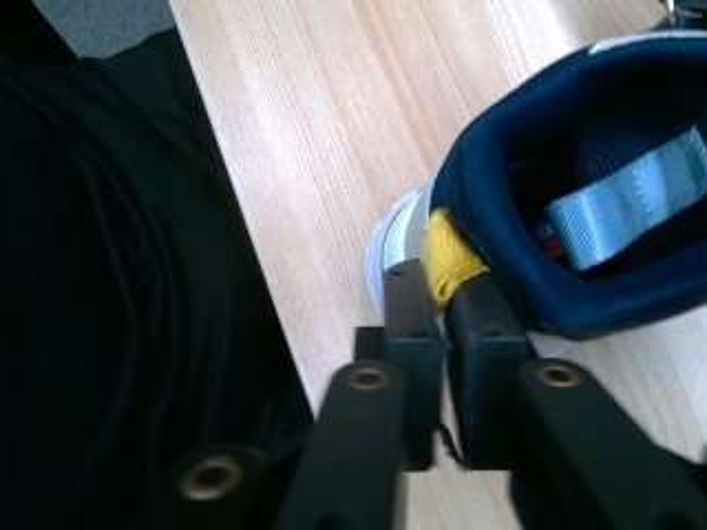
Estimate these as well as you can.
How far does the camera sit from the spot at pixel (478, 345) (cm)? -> Looks like 7.5 cm.
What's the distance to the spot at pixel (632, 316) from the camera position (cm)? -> Somewhere near 10.8 cm.
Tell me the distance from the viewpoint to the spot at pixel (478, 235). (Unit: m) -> Around 0.097 m.
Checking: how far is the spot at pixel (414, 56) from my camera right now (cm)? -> Somewhere near 21.7 cm.
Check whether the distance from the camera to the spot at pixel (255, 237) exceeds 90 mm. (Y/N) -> Y
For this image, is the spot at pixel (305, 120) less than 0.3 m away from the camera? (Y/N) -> Y
